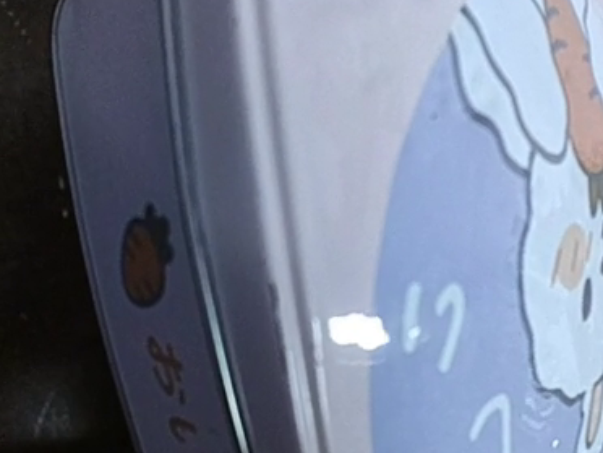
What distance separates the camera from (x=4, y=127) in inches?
3.54

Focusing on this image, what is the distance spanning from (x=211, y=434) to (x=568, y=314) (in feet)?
0.254

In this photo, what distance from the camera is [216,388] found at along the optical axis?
2.52 inches

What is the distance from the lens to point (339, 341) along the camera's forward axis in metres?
0.062

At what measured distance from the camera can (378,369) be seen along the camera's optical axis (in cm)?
6.6

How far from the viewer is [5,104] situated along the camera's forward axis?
90 millimetres

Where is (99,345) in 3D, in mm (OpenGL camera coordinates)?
(-41, -23, -103)

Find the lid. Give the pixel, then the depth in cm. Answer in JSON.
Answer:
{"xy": [305, 143], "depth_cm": 5.9}

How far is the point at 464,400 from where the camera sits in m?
0.078

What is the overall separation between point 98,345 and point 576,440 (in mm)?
112

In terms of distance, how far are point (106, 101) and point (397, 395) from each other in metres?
0.057

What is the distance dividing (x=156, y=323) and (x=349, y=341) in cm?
2.8

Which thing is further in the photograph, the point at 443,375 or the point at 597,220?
the point at 597,220

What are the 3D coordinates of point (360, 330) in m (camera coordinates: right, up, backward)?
(0.007, -0.012, -0.064)

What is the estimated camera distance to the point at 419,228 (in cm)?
7.1

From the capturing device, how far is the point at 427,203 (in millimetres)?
72

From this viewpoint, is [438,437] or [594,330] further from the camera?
[594,330]

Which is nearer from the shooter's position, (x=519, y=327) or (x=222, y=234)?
(x=222, y=234)
